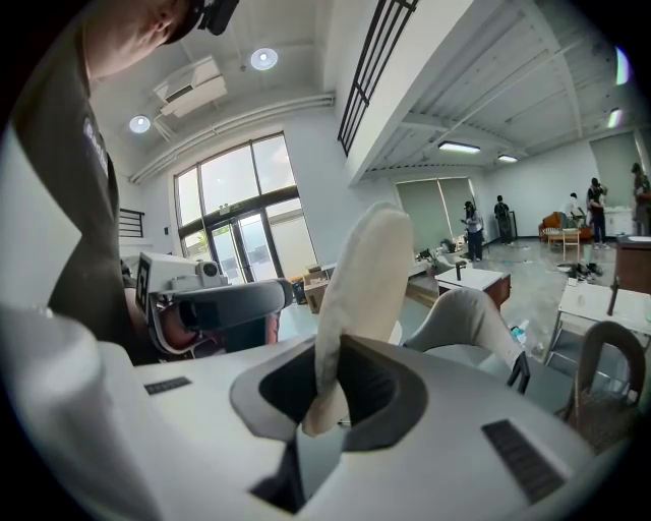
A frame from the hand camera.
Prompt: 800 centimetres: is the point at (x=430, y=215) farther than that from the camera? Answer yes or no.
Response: no

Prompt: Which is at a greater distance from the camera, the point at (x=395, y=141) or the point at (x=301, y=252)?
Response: the point at (x=301, y=252)

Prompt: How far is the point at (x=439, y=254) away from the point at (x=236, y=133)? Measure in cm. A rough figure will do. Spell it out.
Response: six hundred thirteen centimetres

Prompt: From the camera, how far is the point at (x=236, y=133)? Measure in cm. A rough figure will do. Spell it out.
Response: two hundred ninety-one centimetres

